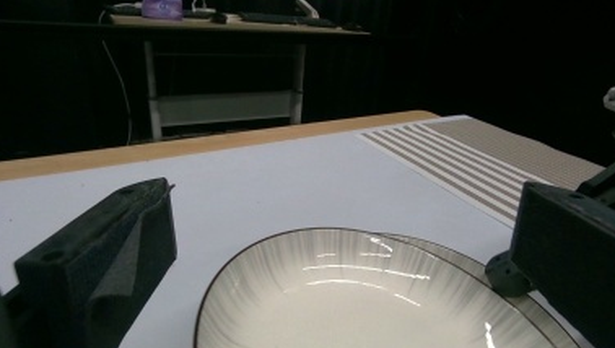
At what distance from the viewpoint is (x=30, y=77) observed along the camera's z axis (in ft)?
4.466

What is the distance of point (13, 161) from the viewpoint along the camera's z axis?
0.411m

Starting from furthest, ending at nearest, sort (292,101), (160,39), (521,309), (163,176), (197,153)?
(292,101)
(160,39)
(197,153)
(163,176)
(521,309)

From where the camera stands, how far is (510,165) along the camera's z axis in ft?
1.625

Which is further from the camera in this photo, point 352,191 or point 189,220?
point 352,191

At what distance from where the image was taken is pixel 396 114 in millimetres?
720

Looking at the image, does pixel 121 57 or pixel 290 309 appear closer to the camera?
pixel 290 309

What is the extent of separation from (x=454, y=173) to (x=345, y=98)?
153.4cm

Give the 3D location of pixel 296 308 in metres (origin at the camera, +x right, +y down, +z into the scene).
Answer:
(-0.007, 0.085, 0.223)

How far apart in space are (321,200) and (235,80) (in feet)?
4.888

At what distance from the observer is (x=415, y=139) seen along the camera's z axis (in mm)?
557

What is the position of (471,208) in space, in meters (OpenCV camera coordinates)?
(0.179, 0.038, 0.384)

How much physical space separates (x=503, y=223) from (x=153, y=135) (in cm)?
157.9

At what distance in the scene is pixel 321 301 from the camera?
23.3 cm

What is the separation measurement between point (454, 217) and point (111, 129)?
1.583 metres

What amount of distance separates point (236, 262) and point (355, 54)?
1.791 meters

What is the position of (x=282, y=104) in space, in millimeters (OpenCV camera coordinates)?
(-132, -364, 1860)

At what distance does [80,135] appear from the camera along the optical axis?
1.498 m

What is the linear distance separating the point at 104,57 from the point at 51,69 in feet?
0.649

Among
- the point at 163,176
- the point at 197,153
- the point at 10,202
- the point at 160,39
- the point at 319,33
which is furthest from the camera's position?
the point at 319,33

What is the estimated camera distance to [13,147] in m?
1.443

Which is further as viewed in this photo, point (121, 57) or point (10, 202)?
point (121, 57)

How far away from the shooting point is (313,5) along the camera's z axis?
1.738m
